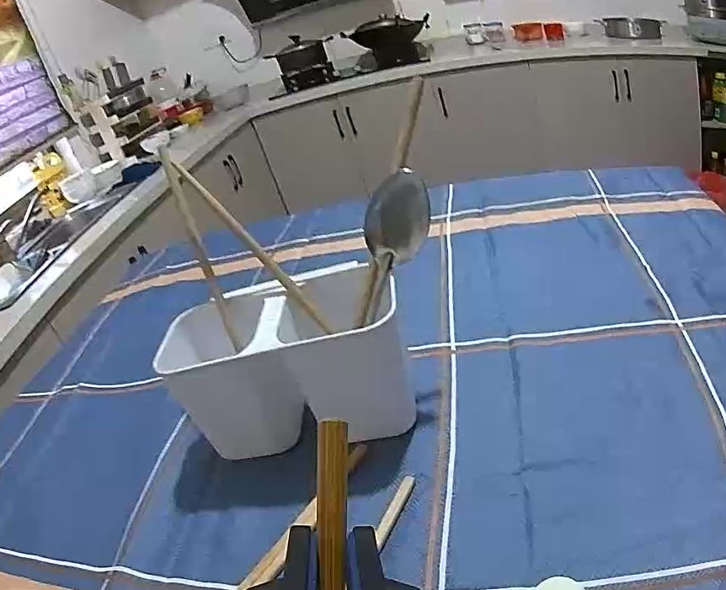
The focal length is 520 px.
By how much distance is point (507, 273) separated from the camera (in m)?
0.465

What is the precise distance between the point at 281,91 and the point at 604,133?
4.837ft

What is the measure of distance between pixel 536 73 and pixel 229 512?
2.099 meters

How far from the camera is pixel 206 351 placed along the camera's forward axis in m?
0.354

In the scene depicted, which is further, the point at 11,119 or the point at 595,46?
the point at 595,46

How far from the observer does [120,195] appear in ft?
4.767

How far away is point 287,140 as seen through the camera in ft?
7.316

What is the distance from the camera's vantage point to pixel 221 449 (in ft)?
1.118

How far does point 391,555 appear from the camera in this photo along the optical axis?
0.843 ft

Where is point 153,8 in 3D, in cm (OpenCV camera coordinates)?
(-108.2, -165.9, 239.8)

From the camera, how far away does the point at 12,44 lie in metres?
1.491

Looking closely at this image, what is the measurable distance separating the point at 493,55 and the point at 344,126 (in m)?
0.709

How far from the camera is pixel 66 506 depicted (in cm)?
34.9

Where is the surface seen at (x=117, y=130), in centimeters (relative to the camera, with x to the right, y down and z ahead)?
(-98.8, -73.3, 192.3)

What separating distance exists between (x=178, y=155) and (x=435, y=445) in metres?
1.665

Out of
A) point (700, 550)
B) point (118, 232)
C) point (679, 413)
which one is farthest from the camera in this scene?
point (118, 232)

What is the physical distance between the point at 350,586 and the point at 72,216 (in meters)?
1.732

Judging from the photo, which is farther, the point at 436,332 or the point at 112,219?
the point at 112,219

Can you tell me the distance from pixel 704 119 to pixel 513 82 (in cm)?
91.6

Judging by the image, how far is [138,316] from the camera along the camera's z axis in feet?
1.955

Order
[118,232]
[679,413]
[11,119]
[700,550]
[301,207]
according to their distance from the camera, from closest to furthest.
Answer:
[700,550] → [679,413] → [118,232] → [11,119] → [301,207]

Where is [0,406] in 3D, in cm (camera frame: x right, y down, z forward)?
(-67.9, 17.7, 78.3)
